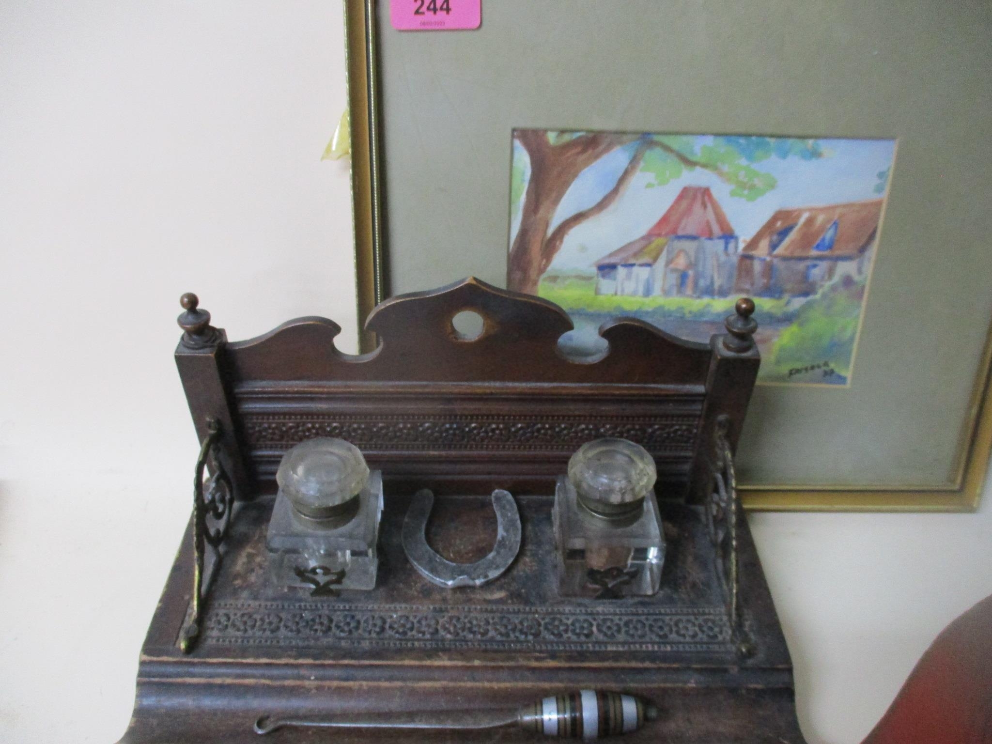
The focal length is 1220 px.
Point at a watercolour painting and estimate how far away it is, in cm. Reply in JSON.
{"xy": [704, 236], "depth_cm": 70.7}
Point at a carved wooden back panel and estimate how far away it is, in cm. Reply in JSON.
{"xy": [466, 390], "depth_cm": 69.5}
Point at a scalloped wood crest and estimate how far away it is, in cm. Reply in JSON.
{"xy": [476, 357], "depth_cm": 68.5}
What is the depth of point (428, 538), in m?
0.718
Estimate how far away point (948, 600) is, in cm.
73.6
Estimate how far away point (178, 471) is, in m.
0.810
